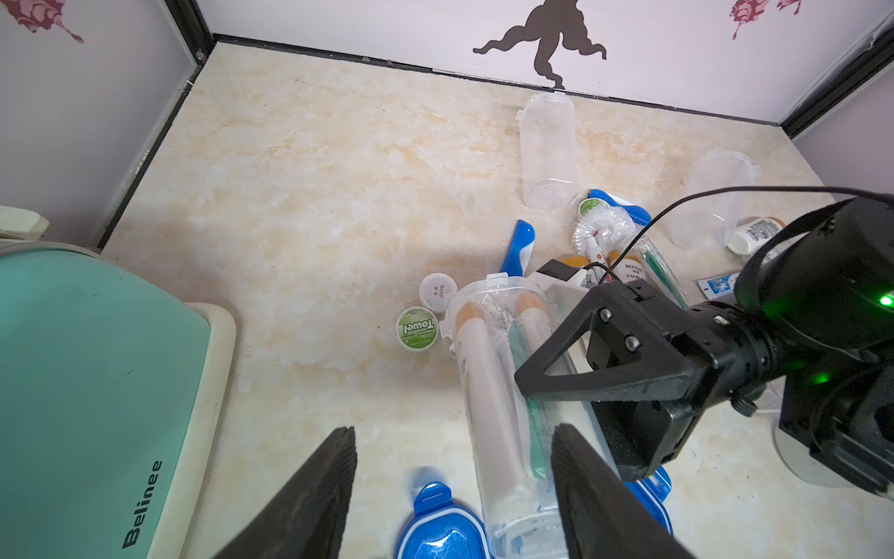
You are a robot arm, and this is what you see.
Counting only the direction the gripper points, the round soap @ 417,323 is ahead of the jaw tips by 220 mm.
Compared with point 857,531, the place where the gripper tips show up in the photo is higher.
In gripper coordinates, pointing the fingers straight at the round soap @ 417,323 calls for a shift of 37 mm left and 118 mm down.
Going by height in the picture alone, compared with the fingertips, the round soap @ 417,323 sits higher.
